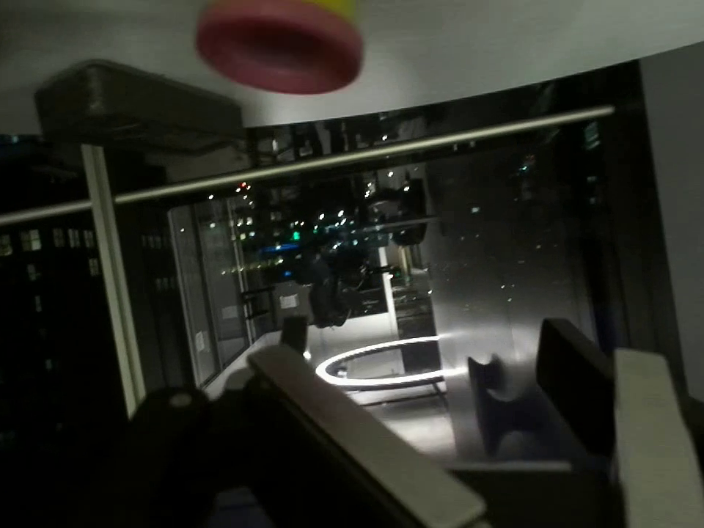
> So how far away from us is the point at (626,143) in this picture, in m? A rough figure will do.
Roughly 1.52 m.
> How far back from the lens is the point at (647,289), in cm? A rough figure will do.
Roughly 157 cm.
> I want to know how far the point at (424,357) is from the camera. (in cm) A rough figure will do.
Roughly 312 cm.
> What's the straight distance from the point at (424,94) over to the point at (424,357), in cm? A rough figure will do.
Roughly 281 cm.
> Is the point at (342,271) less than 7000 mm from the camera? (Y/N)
Y.
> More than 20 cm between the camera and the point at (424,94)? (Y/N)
Y.
